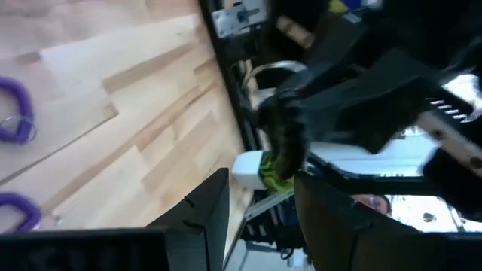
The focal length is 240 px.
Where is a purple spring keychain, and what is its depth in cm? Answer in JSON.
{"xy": [19, 138], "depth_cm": 20.2}
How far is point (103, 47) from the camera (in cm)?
28.4
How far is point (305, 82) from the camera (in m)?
0.12
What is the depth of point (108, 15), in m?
0.29
